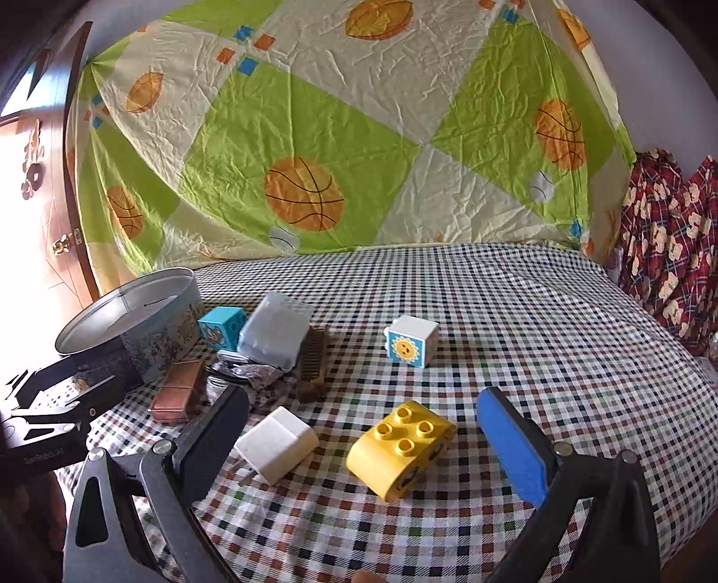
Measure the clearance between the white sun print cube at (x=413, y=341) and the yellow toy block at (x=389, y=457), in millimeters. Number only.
76
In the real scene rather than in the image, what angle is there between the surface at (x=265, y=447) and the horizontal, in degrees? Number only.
1
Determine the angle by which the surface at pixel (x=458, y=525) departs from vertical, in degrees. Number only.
90
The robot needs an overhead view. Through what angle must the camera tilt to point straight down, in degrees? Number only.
65
